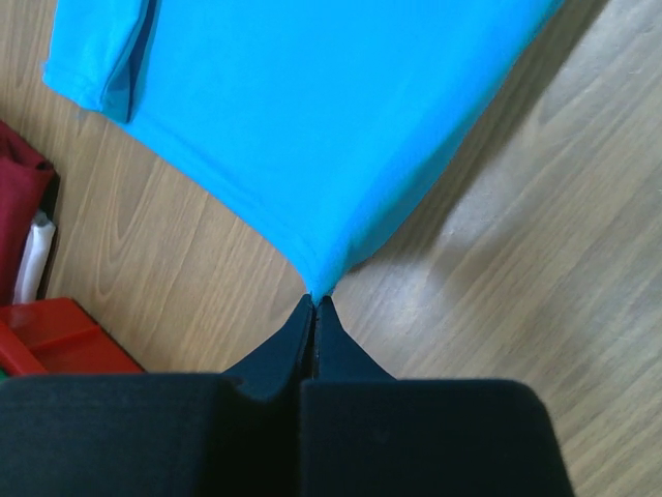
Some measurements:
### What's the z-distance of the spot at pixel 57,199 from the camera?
Roughly 34.3 centimeters

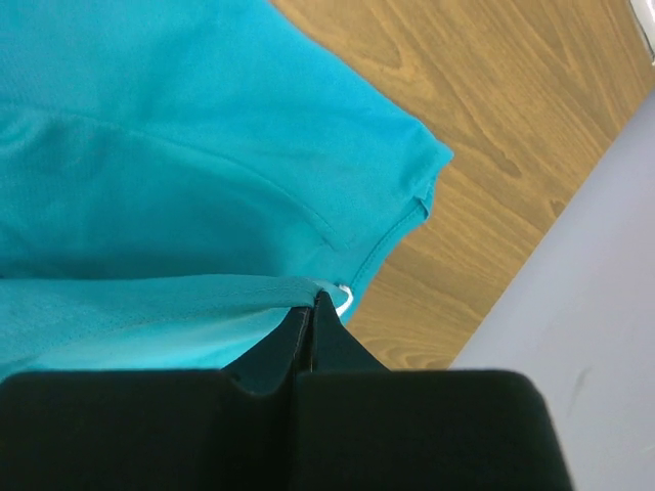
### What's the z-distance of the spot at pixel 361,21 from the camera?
Roughly 19.7 centimeters

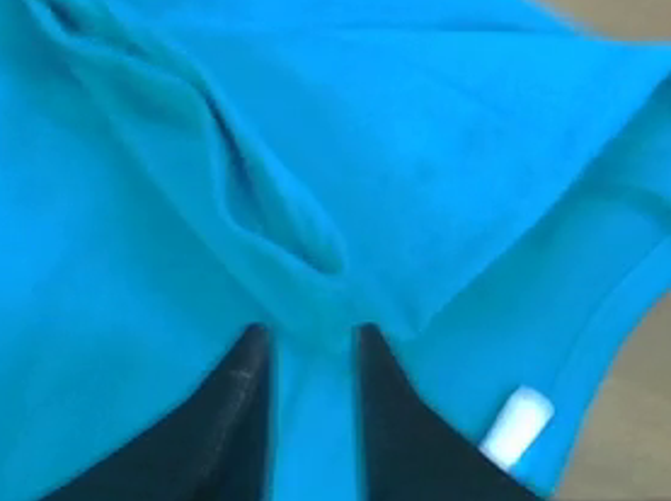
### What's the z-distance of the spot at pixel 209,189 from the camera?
Roughly 24.7 centimeters

